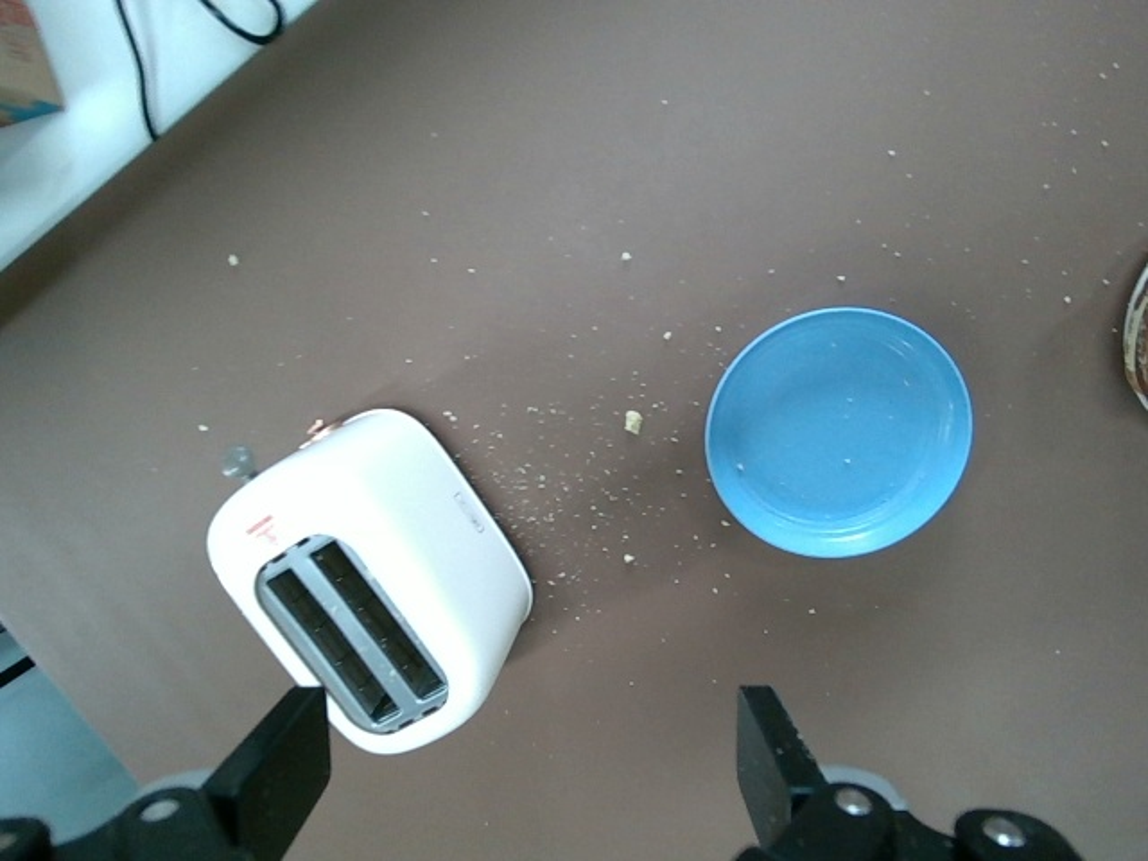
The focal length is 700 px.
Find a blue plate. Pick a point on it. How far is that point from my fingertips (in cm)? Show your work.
Where the fingertips would meet: at (536, 701), depth ≈ 16.4 cm
Blue plate: at (838, 426), depth ≈ 54.5 cm
Forward = object depth - fingertip depth = 54.5 - 16.4 = 38.1 cm
Right of the fingertips ≈ 21.3 cm
Down from the fingertips ≈ -7.2 cm
Total distance = √(forward² + right² + down²) = √(38.1² + 21.3² + (-7.2)²) = 44.2 cm
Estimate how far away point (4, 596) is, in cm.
70.8
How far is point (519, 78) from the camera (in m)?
0.516
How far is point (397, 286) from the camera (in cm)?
56.8
